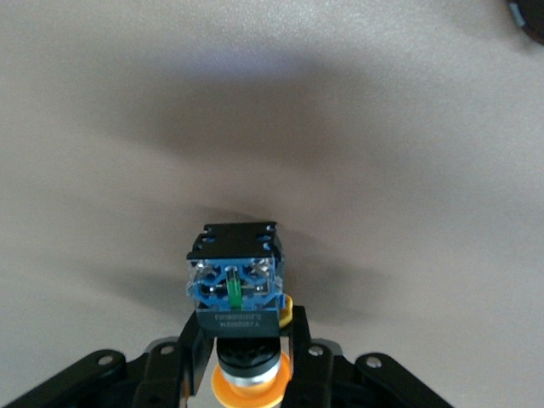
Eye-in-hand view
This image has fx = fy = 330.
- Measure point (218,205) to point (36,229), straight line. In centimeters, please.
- 8.6 centimeters.
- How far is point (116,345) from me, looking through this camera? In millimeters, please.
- 176 millimeters.
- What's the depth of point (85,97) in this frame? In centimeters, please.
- 12.3 centimeters.
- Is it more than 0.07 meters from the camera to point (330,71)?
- Yes.
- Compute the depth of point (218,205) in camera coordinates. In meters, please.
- 0.139 meters.
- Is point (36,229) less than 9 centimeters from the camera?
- No.
